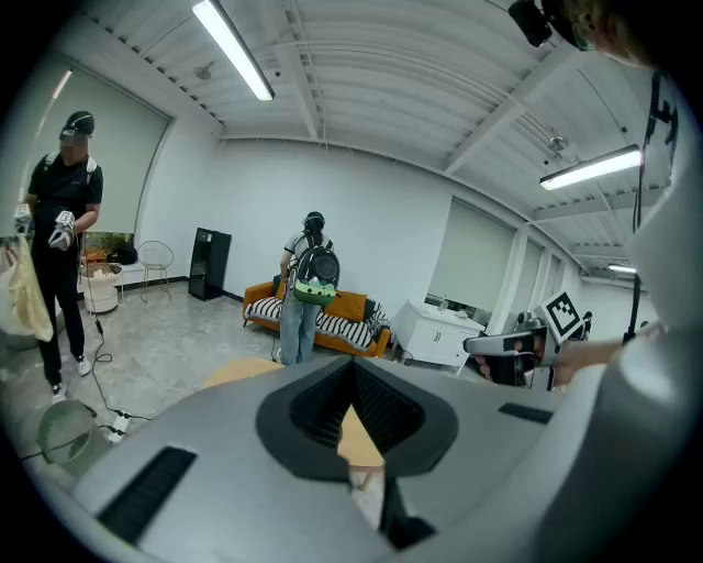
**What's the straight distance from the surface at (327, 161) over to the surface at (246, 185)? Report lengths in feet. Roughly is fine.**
4 ft

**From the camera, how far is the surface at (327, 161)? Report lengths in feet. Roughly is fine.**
7 ft

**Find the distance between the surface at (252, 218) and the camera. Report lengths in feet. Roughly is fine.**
7 ft

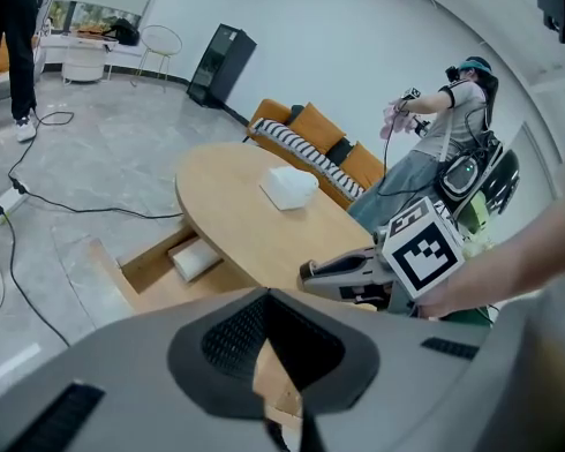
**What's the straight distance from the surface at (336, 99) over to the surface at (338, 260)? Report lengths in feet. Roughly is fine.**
7 ft

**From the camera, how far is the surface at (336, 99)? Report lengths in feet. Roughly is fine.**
5 ft

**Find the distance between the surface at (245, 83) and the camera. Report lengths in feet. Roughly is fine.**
6 ft

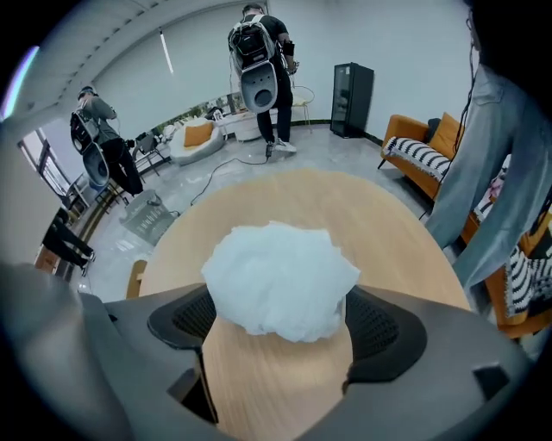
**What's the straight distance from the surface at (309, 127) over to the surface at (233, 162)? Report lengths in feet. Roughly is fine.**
5 ft

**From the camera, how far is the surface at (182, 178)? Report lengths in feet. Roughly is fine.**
4 ft

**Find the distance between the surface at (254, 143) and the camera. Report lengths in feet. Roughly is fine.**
6 ft

